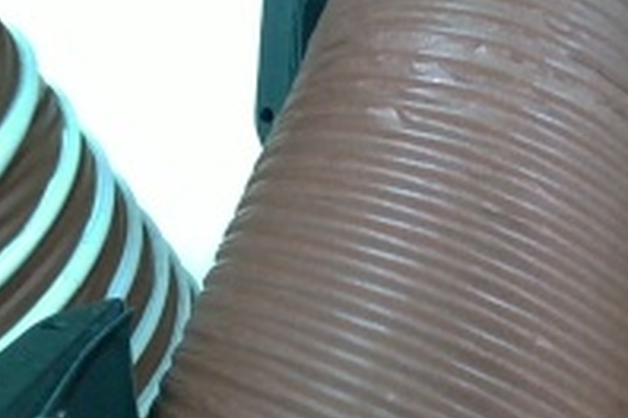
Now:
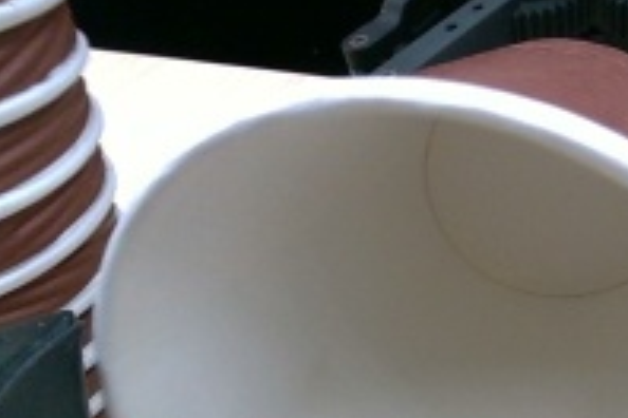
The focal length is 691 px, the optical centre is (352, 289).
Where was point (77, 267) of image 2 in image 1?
[20, 183]
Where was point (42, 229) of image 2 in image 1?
out of view
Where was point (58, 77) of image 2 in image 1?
out of view
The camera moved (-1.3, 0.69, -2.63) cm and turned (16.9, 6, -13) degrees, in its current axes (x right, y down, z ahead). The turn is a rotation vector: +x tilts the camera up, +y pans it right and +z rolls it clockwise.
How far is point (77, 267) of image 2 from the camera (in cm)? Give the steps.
Match in image 1: (20, 183)
Lens distortion: small
With the camera's turn undone = (20, 183) rotated by (-16.9, -6, 13) degrees = (-56, 303)
Disparity in x = -56 - 77 = -133 px
Pixels from centre = -56 - 352 = -408 px
Depth = (focal length · move right - pixels from centre · move ahead) / disparity = (691 · (-1.3) - (-408) · (-2.63)) / (-133) = (-898.3 - 1073.04) / (-133) = -1971.34 / (-133) = 14.8 cm
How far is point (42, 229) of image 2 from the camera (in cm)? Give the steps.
Match in image 1: out of view, so can't triangulate
Depth by eye ≈ 13.6 cm
